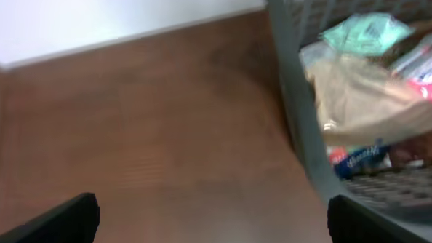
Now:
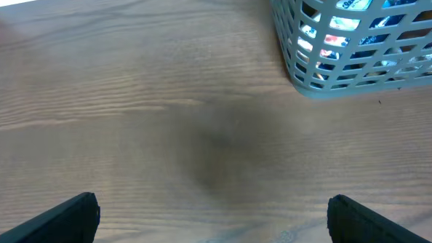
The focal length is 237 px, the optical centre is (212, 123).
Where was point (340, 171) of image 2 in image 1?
hidden
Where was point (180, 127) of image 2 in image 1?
[208, 200]
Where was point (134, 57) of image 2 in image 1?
[158, 128]
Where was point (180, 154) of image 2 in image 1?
[210, 224]
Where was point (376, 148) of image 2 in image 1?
hidden
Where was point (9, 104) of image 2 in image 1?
[55, 175]
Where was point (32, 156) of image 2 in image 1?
hidden
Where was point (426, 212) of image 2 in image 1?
out of view
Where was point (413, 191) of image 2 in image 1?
out of view
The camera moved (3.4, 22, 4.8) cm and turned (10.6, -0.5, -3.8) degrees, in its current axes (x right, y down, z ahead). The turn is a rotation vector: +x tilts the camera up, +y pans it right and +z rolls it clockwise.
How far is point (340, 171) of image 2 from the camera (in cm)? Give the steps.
In image 1: hidden, so can't triangulate
Estimated depth ≈ 30.9 cm
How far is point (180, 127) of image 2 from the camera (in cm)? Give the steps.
In image 1: (208, 200)
Lens distortion: small
Corrected for the turn = (208, 200) rotated by (-10.6, 0.5, 3.8) degrees = (203, 252)
Shift in y = 252 − 127 = 125 px
Pixels from centre = 252 − 123 = 129 px
Depth = (focal length × move down − pixels from centre × move ahead) / shift = (237 × 22 − 129 × 4.8) / 125 = (5214 − 619.2) / 125 = 4594.8 / 125 = 36.8 cm
